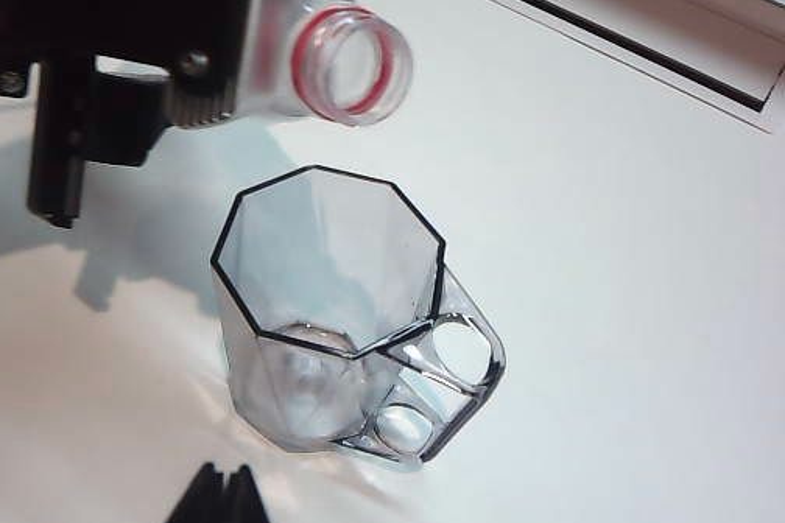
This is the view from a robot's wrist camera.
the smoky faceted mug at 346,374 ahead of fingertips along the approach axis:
0.116 metres
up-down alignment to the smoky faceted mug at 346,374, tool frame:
Down by 0.089 metres
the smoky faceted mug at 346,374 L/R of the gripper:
Right
